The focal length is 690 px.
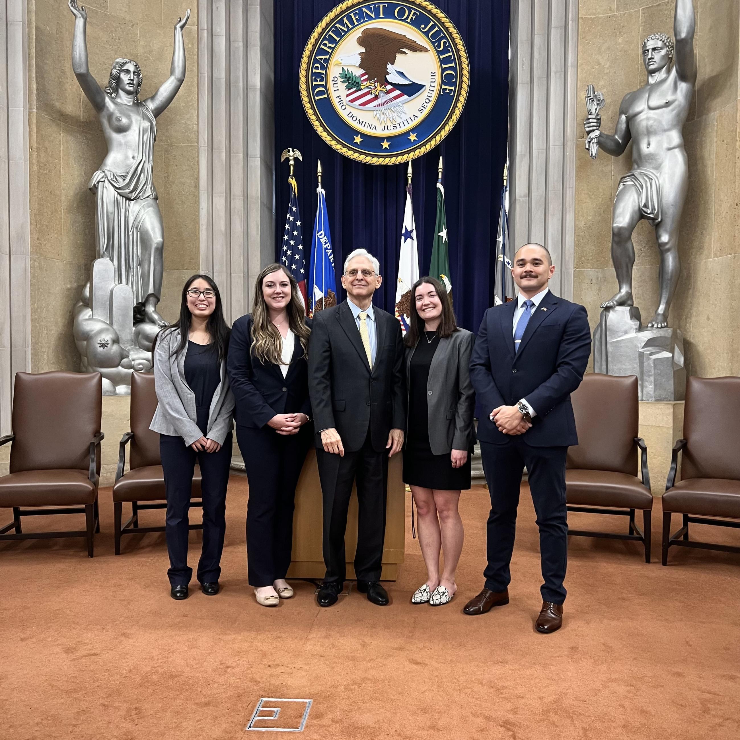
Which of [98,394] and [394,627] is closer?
[394,627]

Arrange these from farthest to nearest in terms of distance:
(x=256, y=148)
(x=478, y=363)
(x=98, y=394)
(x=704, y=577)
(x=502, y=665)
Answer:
(x=256, y=148) > (x=98, y=394) > (x=704, y=577) > (x=478, y=363) > (x=502, y=665)

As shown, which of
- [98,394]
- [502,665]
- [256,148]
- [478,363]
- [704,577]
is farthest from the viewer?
[256,148]

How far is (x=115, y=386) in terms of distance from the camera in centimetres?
580

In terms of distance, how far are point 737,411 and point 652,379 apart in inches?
62.9

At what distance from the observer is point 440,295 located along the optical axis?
3027 mm

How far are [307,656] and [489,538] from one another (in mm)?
948

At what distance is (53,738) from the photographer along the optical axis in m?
2.00

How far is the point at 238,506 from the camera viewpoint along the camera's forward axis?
504 centimetres

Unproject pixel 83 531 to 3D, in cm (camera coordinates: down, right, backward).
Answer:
(90, -160, -385)

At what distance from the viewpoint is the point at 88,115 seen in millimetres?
6098

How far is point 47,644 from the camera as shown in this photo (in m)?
2.67

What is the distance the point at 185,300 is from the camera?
10.4ft

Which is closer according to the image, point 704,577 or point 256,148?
point 704,577

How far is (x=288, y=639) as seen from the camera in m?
2.71

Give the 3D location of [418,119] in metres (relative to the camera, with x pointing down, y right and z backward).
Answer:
(-2.48, 0.48, -6.80)

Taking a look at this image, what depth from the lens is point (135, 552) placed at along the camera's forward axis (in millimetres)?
3906

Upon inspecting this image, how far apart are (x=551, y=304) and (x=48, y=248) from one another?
459 centimetres

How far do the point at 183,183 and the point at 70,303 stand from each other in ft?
5.17

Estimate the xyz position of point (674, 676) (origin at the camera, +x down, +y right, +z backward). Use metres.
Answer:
(1.07, 1.06, -2.40)

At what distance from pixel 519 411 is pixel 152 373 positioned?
2.79 metres

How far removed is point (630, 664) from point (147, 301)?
481 cm

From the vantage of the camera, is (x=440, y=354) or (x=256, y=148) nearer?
(x=440, y=354)
